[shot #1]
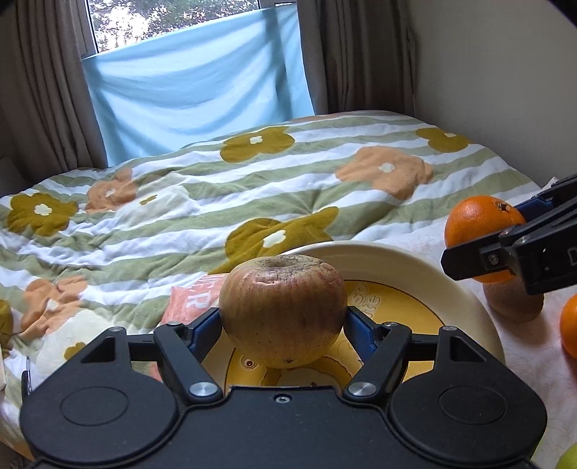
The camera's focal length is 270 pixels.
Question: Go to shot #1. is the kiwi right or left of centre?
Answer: Right

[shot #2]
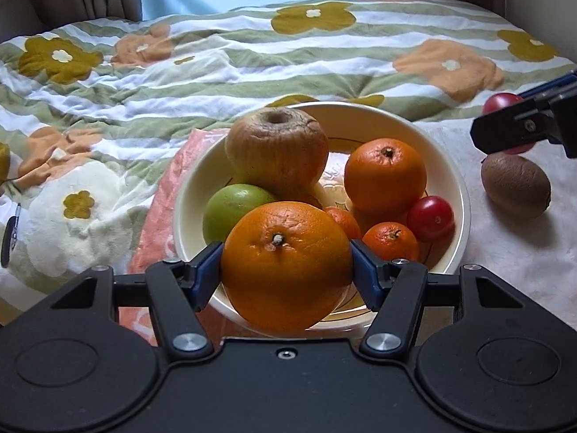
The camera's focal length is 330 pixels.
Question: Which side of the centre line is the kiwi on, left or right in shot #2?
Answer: Right

